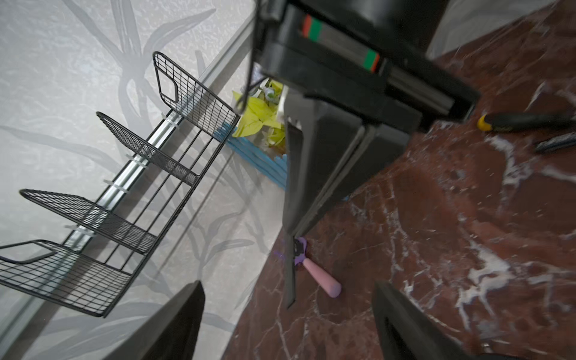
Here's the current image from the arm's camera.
**Question:** Excluding the object nearer the left edge of the view, which one remains, the pink handle at (327, 281) or the screwdriver at (499, 121)?
**Answer:** the screwdriver

**Question:** In the image, which direction should the pink handle at (327, 281) be nudged to increase its distance from the screwdriver at (499, 121), left or right?
**Answer:** left

